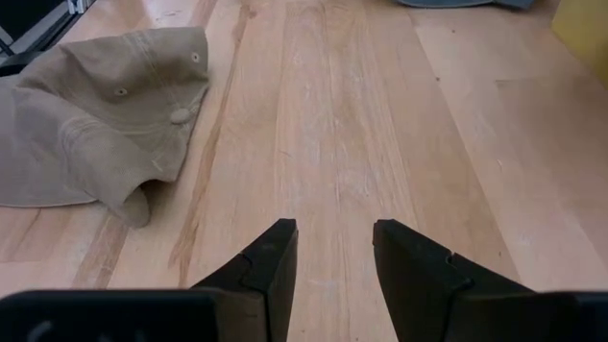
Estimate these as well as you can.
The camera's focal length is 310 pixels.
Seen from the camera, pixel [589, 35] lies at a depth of 26 cm.
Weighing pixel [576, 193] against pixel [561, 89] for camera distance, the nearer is pixel [576, 193].
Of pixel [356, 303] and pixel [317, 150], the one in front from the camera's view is pixel [356, 303].
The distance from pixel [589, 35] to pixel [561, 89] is 6 cm.
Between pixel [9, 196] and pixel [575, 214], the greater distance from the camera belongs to pixel [9, 196].
